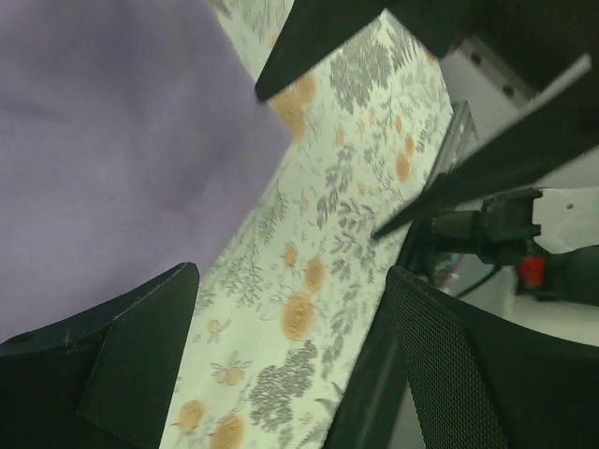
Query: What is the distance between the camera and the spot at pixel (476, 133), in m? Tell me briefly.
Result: Approximately 0.711 m.
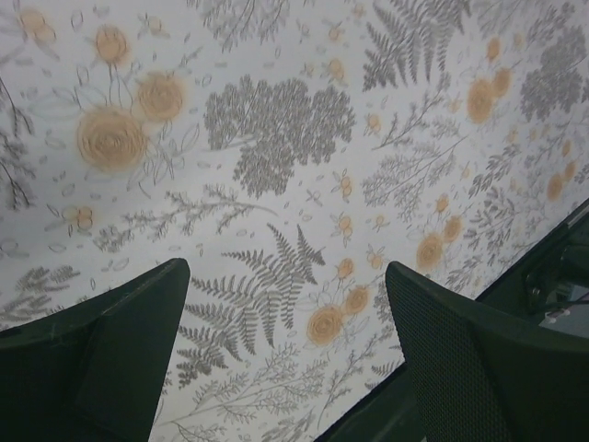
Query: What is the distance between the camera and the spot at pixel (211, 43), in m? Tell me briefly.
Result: Approximately 0.240 m.
